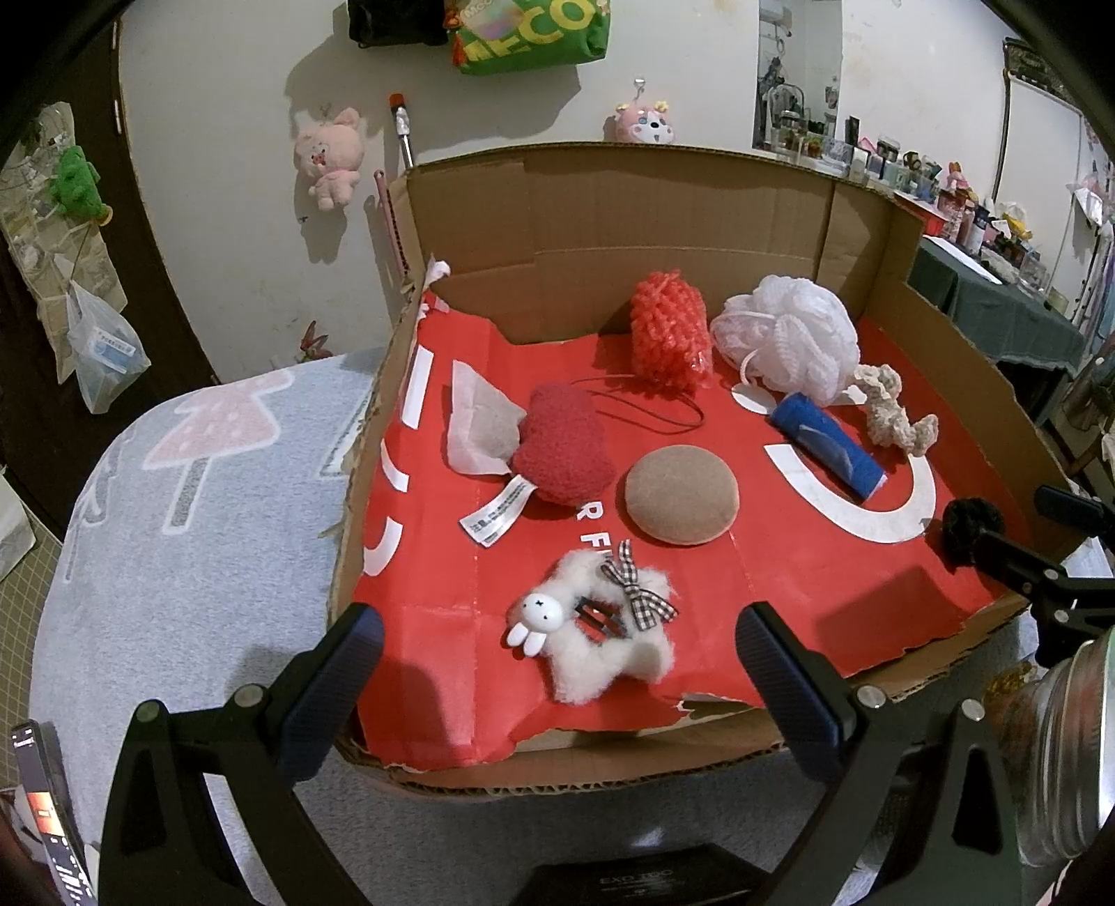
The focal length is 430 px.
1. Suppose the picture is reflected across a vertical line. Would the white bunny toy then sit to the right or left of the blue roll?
right
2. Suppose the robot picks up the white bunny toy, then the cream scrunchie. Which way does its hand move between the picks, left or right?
right
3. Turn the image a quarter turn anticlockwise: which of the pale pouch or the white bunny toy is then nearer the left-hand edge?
the pale pouch
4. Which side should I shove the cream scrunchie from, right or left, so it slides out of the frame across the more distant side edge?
right
